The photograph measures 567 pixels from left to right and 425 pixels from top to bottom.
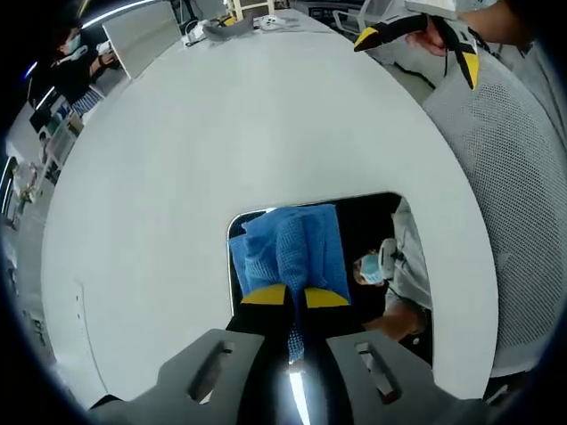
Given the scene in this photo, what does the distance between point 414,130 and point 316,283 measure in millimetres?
218

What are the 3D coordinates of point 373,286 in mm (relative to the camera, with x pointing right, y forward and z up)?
(69, 126, -58)

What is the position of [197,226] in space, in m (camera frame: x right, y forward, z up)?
(-0.082, 0.167, -0.014)

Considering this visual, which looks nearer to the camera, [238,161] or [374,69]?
[238,161]

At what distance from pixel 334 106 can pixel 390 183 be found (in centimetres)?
12.4

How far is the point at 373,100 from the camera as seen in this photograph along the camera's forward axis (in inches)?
8.17

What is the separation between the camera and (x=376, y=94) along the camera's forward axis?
0.697 feet

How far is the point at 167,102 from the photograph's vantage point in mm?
283

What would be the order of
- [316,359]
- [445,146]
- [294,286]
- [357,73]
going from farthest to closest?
[357,73], [445,146], [294,286], [316,359]

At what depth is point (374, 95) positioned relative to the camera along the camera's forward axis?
0.212 meters

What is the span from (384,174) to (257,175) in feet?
0.410

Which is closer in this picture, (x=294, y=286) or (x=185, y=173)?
(x=294, y=286)

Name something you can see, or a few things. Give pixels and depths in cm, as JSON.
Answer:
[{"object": "blue cleaning cloth", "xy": [288, 249], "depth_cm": 11.7}]

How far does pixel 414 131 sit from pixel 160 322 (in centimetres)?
36.1

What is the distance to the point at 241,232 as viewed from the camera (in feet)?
0.507

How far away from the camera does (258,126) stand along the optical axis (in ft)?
0.675

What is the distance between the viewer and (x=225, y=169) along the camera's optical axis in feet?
0.613

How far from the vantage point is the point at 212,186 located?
7.13 inches
